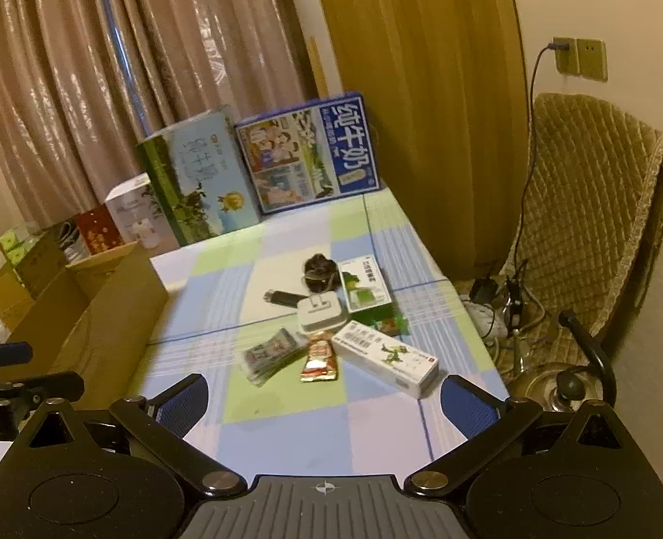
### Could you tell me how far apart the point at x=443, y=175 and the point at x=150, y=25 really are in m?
roughly 1.438 m

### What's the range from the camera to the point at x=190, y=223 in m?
roughly 0.771 m

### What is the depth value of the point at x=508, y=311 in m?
roughly 0.744 m

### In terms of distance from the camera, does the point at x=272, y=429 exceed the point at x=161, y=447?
yep

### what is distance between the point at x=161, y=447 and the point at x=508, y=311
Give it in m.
roughly 0.816 m

